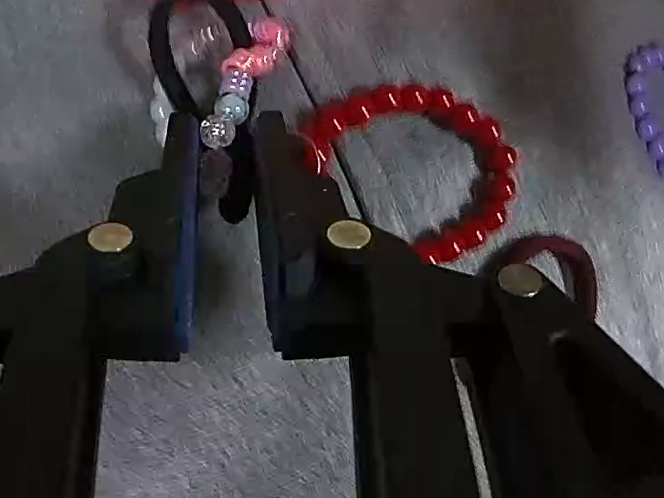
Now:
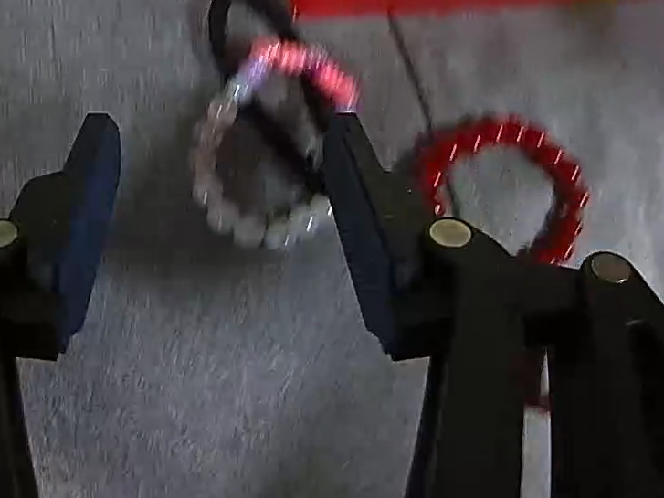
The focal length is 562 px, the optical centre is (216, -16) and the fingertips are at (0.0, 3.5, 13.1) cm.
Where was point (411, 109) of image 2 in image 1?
[289, 83]
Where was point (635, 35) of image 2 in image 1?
out of view
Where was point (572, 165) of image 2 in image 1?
[494, 124]
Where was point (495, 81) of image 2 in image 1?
[388, 45]
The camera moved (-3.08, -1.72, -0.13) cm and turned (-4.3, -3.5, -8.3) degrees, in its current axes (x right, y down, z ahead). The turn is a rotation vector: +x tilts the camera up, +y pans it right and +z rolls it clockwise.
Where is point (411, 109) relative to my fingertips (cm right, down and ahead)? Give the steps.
Match in image 1: (289, 83)
Lens distortion: too large to triangulate
Estimated depth ≈ 15.7 cm
Right of the camera ≈ 5.8 cm
Down from the camera ≈ 3.7 cm
From the fingertips = (right, down, depth) - fingertips = (5.8, 3.7, 15.7) - (0.0, 3.5, 13.1) = (5.8, 0.2, 2.6) cm
Between the fingers? no
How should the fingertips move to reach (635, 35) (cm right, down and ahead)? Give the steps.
Match in image 1: out of view, so can't triangulate
Estimated depth ≈ 19.1 cm
Right of the camera ≈ 18.0 cm
Down from the camera ≈ 2.2 cm
From the fingertips = (right, down, depth) - fingertips = (18.0, 2.2, 19.1) - (0.0, 3.5, 13.1) = (18.0, -1.3, 6.0) cm
Between the fingers? no
